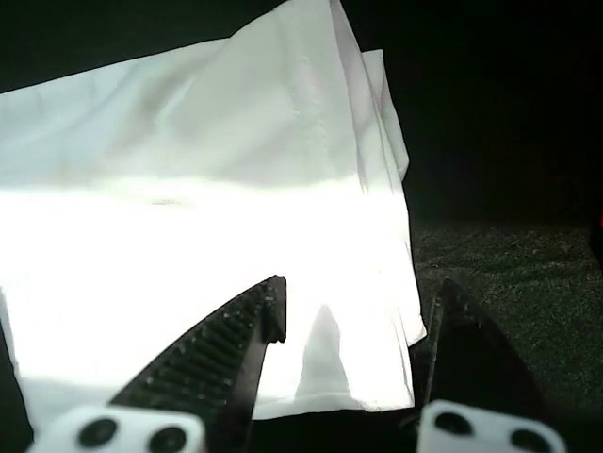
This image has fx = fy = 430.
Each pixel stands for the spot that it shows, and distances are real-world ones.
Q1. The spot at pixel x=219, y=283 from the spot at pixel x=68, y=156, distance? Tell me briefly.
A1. That's roughly 8.3 cm.

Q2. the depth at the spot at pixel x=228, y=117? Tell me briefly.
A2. 17.2 cm.

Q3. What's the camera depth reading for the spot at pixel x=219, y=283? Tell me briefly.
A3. About 17.7 cm from the camera.

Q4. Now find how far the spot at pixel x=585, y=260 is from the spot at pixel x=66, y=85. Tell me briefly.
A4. Straight line: 23.8 cm.

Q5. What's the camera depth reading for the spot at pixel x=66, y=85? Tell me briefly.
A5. I'd estimate 19.6 cm.

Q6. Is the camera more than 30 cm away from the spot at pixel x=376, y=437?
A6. no

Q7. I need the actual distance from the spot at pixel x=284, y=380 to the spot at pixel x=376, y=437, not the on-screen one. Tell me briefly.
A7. Straight line: 5.7 cm.

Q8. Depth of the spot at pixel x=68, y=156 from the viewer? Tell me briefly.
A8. 18.1 cm or so.

